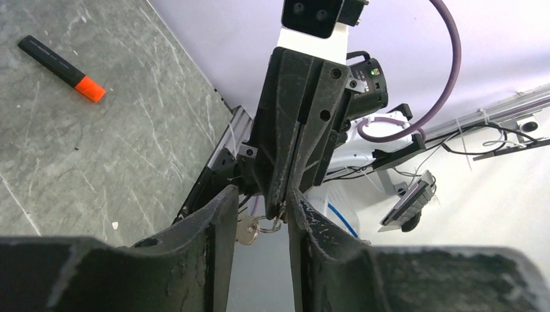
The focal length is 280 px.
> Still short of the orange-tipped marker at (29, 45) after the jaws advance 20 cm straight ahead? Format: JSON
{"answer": true}
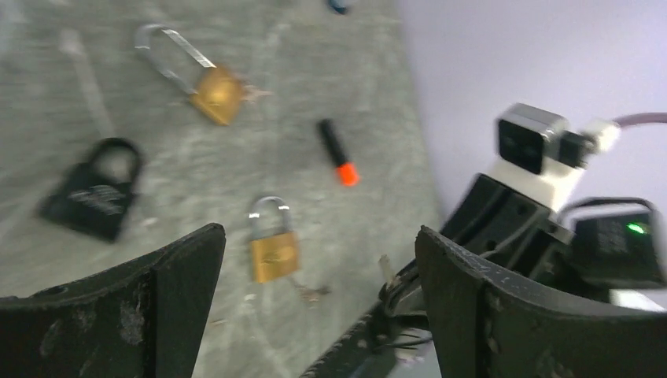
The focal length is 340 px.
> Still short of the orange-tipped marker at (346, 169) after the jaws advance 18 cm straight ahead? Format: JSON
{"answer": true}
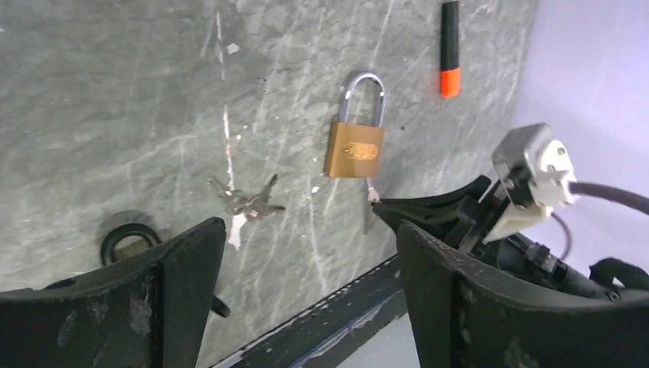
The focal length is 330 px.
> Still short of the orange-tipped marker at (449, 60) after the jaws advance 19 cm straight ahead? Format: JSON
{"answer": true}
